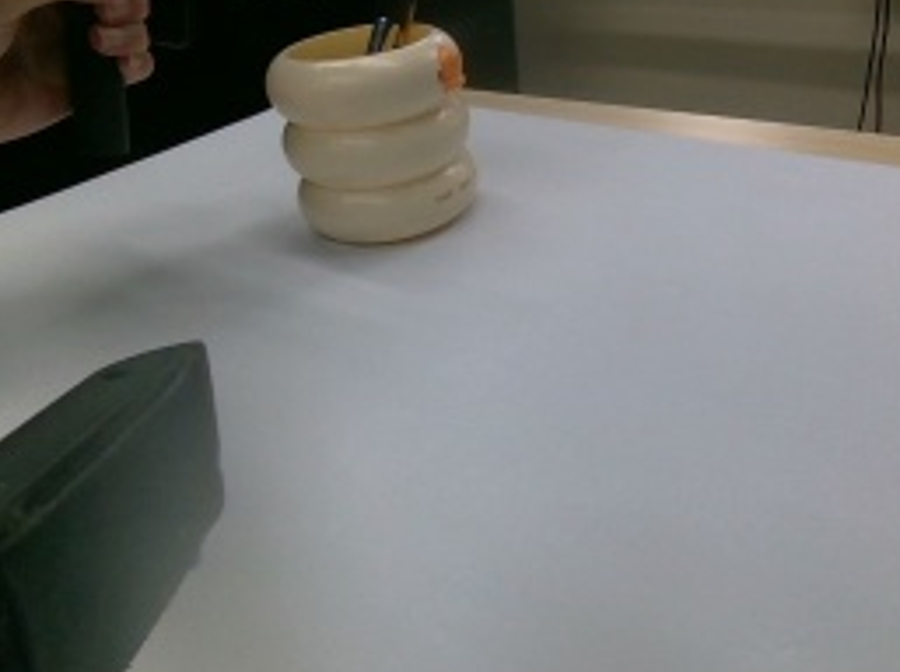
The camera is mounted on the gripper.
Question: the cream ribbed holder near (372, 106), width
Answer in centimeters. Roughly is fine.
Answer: I'd say 10 centimeters.

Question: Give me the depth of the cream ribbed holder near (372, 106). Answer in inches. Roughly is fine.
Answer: About 14 inches.

